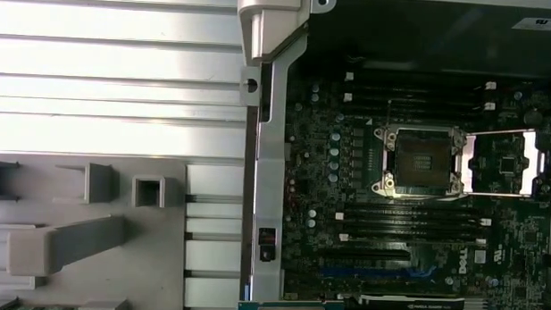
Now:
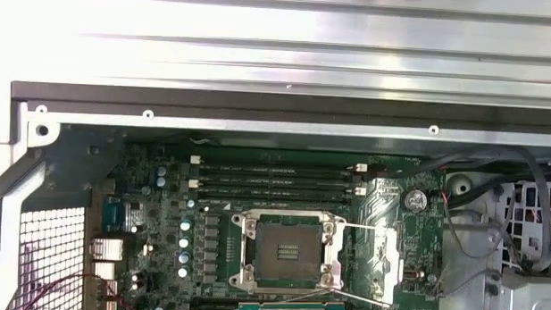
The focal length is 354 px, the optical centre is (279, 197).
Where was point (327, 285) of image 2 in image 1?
[457, 190]
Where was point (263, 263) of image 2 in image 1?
[401, 172]
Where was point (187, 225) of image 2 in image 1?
[337, 136]
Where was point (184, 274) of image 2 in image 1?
[335, 179]
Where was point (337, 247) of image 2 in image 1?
[467, 156]
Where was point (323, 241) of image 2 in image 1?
[453, 153]
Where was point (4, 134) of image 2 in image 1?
[296, 0]
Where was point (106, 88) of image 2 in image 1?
out of view
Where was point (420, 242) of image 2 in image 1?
hidden
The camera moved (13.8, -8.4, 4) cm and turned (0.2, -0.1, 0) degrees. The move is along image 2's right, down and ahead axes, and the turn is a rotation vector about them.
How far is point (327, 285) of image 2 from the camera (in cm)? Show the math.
In image 1: (457, 190)
Lens distortion: small
Without the rotation = (457, 190) rotated by (-0.2, 0.1, 0) degrees = (458, 191)
Shift in x = 458 - 327 = 131 px
Pixels from centre = 458 - 279 = 179 px
Depth = (focal length * move right - pixels from centre * move ahead) / shift = (354 * 13.8 - 179 * 4) / 131 = (4885.2 - 716) / 131 = 4169.2 / 131 = 31.8 cm
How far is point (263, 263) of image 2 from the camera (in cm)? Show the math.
In image 1: (401, 172)
Lens distortion: small
Without the rotation = (401, 172) rotated by (-0.2, 0.1, 0) degrees = (402, 173)
Shift in x = 402 - 263 = 139 px
Pixels from centre = 402 - 279 = 123 px
Depth = (focal length * move right - pixels from centre * move ahead) / shift = (354 * 13.8 - 123 * 4) / 139 = (4885.2 - 492) / 139 = 4393.2 / 139 = 31.6 cm
